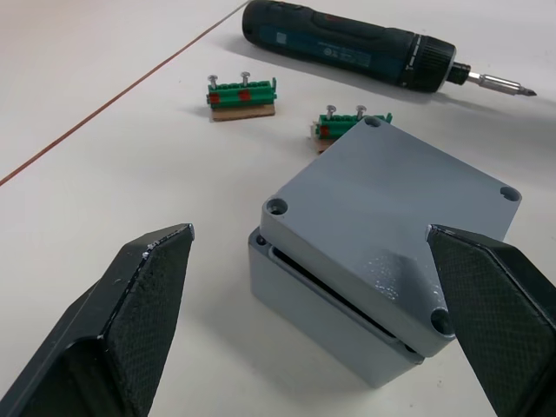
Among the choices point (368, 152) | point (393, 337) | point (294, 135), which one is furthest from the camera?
point (294, 135)

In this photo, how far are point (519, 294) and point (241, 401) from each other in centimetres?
11.3

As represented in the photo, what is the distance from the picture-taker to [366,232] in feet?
0.38

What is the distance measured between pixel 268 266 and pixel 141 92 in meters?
0.20

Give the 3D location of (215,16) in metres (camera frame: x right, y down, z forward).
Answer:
(-0.065, -0.195, 0.345)

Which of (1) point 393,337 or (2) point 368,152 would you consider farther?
(2) point 368,152

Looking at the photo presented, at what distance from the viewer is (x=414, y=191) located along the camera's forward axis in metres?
0.13

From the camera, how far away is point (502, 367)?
0.220 feet

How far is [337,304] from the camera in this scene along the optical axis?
116 millimetres

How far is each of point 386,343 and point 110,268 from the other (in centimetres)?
8.4

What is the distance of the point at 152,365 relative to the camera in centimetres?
7.1

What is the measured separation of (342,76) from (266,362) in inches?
9.09

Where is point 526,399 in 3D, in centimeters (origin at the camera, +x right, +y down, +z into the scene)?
(4.4, 3.4, 6.1)

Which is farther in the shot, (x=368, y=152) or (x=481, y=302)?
(x=368, y=152)

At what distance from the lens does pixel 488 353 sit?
0.234ft

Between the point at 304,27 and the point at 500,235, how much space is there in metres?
0.22

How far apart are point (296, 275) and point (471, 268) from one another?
5.8 centimetres

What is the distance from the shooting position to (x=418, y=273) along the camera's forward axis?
0.11 metres

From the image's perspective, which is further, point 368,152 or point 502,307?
point 368,152

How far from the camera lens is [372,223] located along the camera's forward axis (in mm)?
118

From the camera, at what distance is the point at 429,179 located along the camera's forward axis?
0.444 feet

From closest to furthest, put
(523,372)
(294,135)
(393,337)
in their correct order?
(523,372)
(393,337)
(294,135)

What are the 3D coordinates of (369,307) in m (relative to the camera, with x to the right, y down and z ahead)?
(0.028, 0.031, 0.107)
